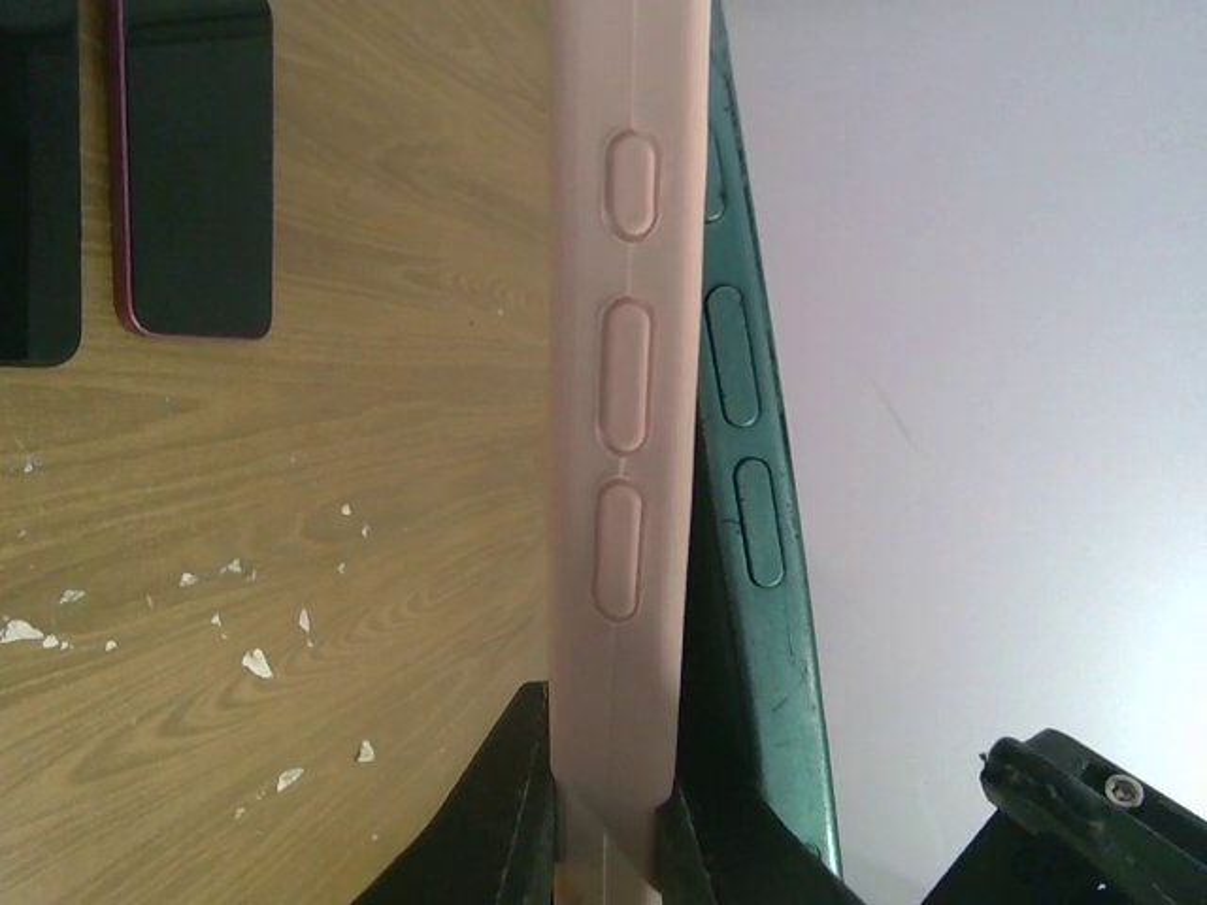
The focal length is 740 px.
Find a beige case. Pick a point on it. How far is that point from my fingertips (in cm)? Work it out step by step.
Where the fingertips would meet: at (606, 725), depth: about 9.5 cm
Beige case: at (630, 57), depth: about 5.2 cm
Ahead = object depth - fingertip depth = 5.2 - 9.5 = -4.3 cm
Right of the fingertips: about 0.1 cm
Down from the fingertips: about -6.3 cm
Straight-line distance = sqrt(ahead^2 + right^2 + down^2) = sqrt((-4.3)^2 + 0.1^2 + (-6.3)^2) = 7.6 cm
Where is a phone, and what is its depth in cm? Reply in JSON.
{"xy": [191, 61], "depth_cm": 27.7}
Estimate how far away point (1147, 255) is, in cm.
62.3
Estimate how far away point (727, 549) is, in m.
0.071
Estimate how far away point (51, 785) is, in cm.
25.5
